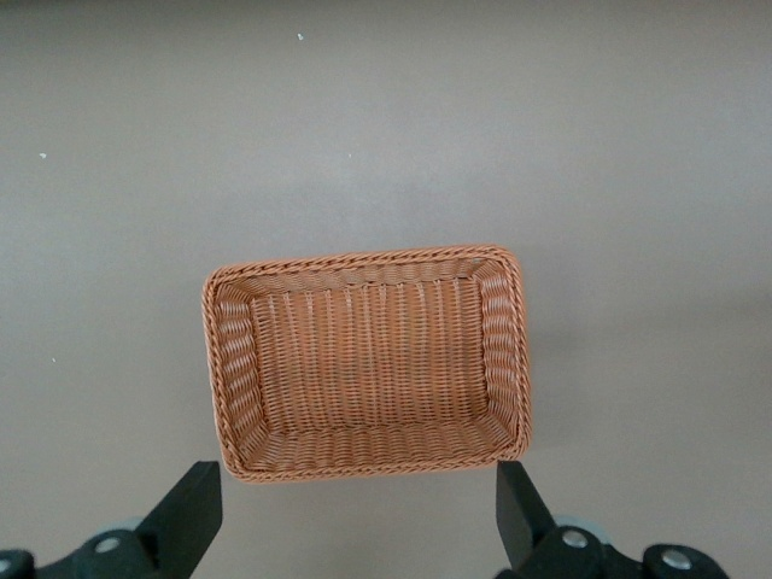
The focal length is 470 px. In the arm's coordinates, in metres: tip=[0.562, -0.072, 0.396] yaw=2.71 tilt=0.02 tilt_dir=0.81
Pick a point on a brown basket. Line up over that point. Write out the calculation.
Brown basket: at (357, 364)
Going straight down, the gripper lands at: (383, 311)
Error right in the picture ≈ -0.032 m
Error up in the picture ≈ -0.063 m
Picture right, in the arm's axes = (cos(yaw), sin(yaw)) = (cos(2.71), sin(2.71)) = (-0.908, 0.418)
Picture up, in the arm's axes = (-sin(yaw), cos(yaw)) = (-0.418, -0.908)
Move = error right × picture right + error up × picture up = -0.032 × (-0.908, 0.418) + (-0.063) × (-0.418, -0.908) = (0.055, 0.044) m
Target = tip + move = (0.562, -0.072) + (0.055, 0.044) = (0.617, -0.028) m
Length of the move = √(0.055² + 0.044²) = 0.070 m
Lined up before the move (within 0.02 m)? 0.070 ≥ 0.02, so no
